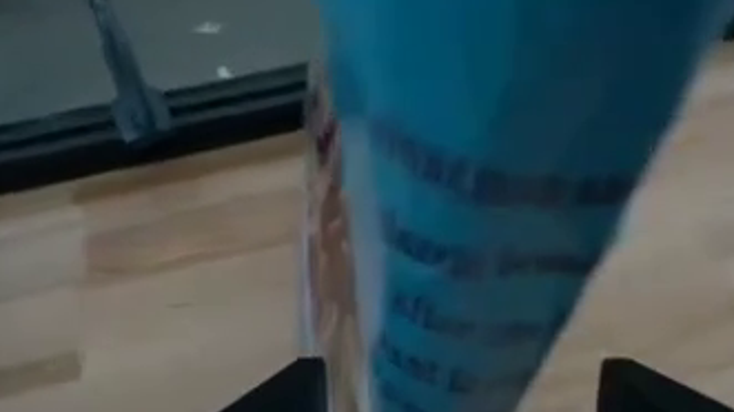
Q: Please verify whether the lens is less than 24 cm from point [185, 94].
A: Nope
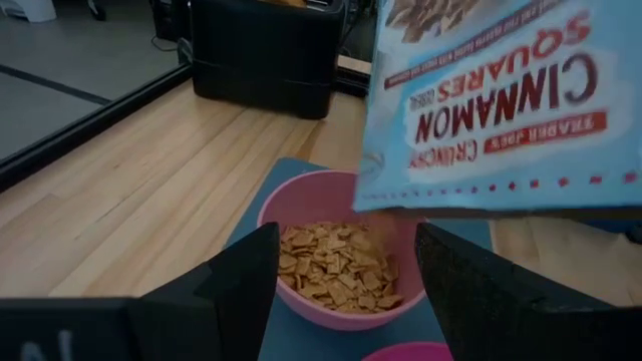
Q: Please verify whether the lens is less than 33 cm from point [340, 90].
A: Nope
